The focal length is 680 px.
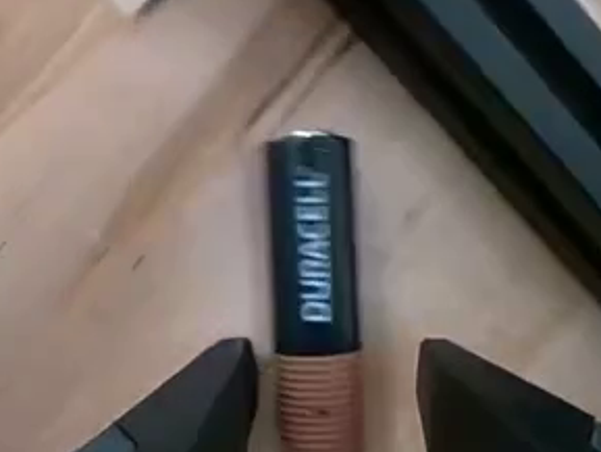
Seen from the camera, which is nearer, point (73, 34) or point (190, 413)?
point (190, 413)

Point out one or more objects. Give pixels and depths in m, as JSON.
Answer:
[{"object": "black rail", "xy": [577, 105], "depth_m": 0.103}]

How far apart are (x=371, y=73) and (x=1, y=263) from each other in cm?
6.5

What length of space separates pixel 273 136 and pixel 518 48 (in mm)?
39

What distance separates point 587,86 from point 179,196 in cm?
6.4

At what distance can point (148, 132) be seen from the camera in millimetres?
103

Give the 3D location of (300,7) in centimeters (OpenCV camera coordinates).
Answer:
(0.0, -3.5, 11.0)

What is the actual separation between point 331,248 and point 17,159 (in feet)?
0.158

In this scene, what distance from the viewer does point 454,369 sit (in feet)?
0.300

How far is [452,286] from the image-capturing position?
4.49 inches

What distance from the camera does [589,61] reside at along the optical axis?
4.05 inches

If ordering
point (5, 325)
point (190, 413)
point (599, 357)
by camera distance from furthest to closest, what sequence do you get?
1. point (599, 357)
2. point (5, 325)
3. point (190, 413)

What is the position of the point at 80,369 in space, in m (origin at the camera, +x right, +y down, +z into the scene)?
(-0.033, 0.022, 0.100)

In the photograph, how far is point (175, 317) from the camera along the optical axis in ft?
0.339

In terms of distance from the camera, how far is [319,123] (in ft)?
0.360

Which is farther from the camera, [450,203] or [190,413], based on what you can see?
[450,203]

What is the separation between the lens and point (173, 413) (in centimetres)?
7.5

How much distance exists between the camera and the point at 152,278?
0.103 metres
